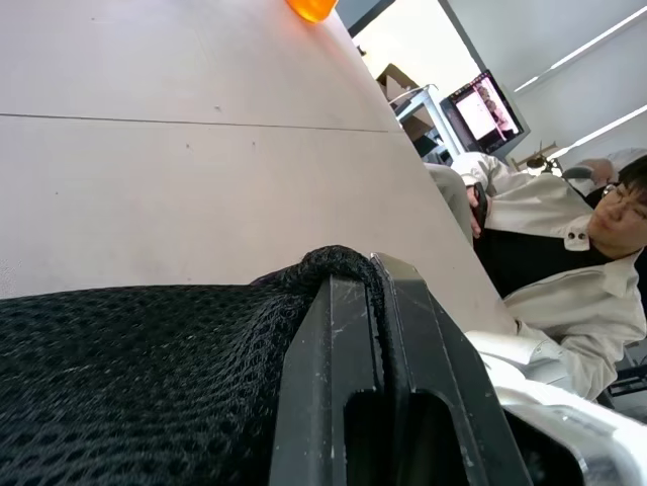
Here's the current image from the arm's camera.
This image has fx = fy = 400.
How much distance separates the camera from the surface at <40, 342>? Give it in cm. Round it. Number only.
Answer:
8
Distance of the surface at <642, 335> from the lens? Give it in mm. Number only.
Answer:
892
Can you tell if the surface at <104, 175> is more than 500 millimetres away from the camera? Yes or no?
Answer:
no
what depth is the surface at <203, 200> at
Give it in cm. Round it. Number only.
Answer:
22
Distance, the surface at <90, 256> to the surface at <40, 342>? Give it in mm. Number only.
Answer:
85
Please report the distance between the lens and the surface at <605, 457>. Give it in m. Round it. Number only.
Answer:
0.10
